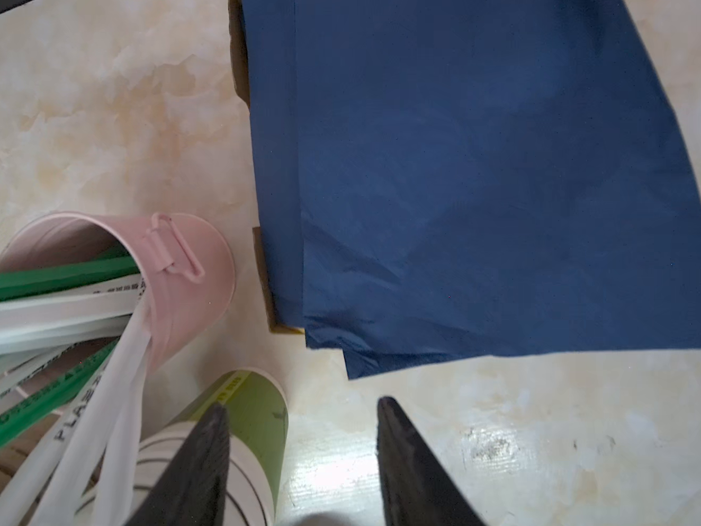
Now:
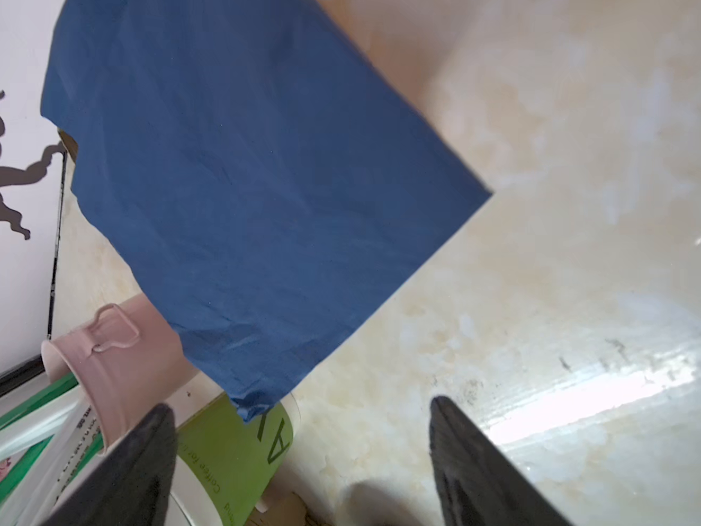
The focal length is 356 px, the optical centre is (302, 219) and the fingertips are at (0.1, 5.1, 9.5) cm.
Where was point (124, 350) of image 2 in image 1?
[186, 284]
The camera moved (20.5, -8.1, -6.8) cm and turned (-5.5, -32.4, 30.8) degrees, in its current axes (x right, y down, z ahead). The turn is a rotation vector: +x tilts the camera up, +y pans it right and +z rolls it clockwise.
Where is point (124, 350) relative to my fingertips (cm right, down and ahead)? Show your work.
In image 1: (186, 284)
Lens distortion: small
With the camera's turn undone = (186, 284) rotated by (5.5, 32.4, -30.8) degrees = (424, 246)
Shift in x = 424 - 124 = 300 px
Pixels from centre = 424 - 302 = 122 px
Depth = (focal length * move right - pixels from centre * move ahead) / shift = (356 * 20.5 - 122 * (-6.8)) / 300 = (7298 - (-829.6)) / 300 = 8127.6 / 300 = 27.1 cm
Right of the camera ~ -13.6 cm
Down from the camera ~ 9.3 cm
Offset = (right, down, depth) - fingertips = (-13.6, 9.3, 27.1) - (0.1, 5.1, 9.5) = (-13.7, 4.2, 17.6) cm
Would closing now pinch that exact spot? no
